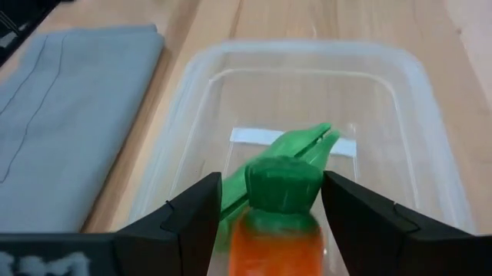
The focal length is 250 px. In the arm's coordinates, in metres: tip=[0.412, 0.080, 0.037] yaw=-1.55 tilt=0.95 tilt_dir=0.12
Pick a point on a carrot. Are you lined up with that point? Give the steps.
Carrot: pixel (274, 229)
Where the gripper would land if lowered straight down: (271, 180)
Offset right in the picture ≈ 0.001 m
Offset up in the picture ≈ -0.021 m
Picture right, in the arm's axes = (cos(yaw), sin(yaw)) = (cos(-1.55), sin(-1.55)) = (0.021, -1.000)
Picture up, in the arm's axes = (-sin(yaw), cos(yaw)) = (1.000, 0.021)
Move = offset right * picture right + offset up * picture up = 0.001 * (0.021, -1.000) + (-0.021) * (1.000, 0.021) = (-0.021, -0.001) m
New position = tip + move = (0.412, 0.080) + (-0.021, -0.001) = (0.391, 0.079) m
Distance to move = sqrt((-0.021)^2 + (-0.001)^2) = 0.021 m
Lined up (within 0.02 m)? 0.021 >= 0.02, so no
